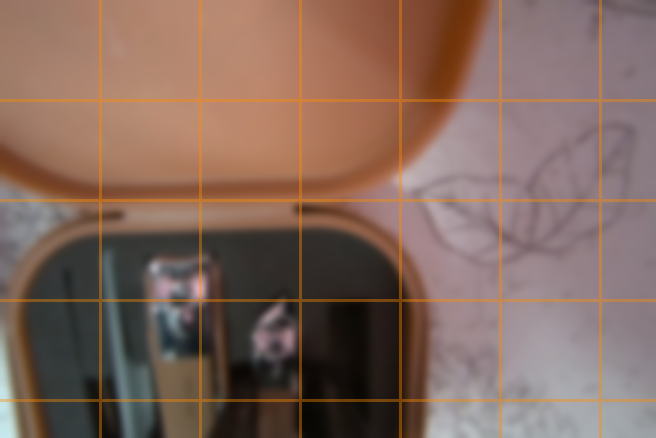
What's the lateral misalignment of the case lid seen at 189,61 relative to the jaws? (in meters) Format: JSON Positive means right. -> {"right_m": -0.020}
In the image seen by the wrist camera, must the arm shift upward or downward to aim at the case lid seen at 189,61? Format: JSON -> {"answer": "up"}
